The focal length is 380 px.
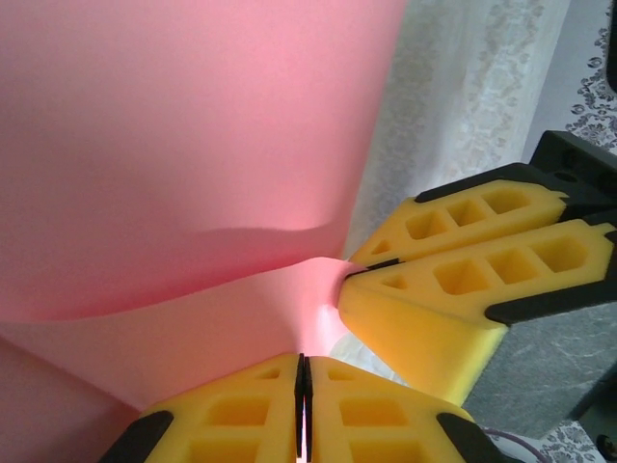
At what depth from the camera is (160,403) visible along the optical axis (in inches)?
2.66

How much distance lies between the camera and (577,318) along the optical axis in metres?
0.077

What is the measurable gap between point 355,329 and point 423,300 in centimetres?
2.3

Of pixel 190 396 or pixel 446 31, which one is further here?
pixel 446 31

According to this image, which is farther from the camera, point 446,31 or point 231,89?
point 446,31

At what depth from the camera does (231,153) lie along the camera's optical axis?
0.071 metres

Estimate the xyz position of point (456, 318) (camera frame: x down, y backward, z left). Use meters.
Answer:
(0.018, -0.082, -0.033)

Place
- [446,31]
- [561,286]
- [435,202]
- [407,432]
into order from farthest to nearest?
[446,31], [435,202], [561,286], [407,432]

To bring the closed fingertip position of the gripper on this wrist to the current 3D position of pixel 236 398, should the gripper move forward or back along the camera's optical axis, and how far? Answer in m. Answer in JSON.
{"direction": "back", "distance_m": 0.022}

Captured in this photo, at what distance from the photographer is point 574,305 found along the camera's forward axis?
0.251ft

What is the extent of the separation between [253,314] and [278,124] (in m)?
0.039

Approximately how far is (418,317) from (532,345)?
24 mm

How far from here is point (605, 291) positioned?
7.7 centimetres

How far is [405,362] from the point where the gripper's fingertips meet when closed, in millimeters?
26

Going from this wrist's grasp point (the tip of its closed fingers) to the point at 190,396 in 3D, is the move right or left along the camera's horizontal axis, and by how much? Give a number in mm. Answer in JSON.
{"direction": "left", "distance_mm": 21}

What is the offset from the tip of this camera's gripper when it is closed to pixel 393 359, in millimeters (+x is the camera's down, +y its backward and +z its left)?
(-2, -5, -23)

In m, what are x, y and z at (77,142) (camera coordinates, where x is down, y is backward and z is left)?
(-0.011, -0.046, 0.028)

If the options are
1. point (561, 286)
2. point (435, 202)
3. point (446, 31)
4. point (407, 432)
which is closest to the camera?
point (407, 432)

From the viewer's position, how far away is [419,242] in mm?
105

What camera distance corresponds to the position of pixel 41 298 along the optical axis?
0.048m

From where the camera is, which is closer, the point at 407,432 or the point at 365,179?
the point at 407,432

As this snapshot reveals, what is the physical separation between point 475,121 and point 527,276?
166 mm

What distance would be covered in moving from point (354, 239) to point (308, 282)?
1.95 inches

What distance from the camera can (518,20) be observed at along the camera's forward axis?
24.0 cm

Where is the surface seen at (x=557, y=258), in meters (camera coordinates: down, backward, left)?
(0.006, -0.094, -0.064)

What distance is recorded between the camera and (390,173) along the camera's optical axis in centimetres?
14.0

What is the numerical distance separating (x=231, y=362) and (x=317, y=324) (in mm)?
26
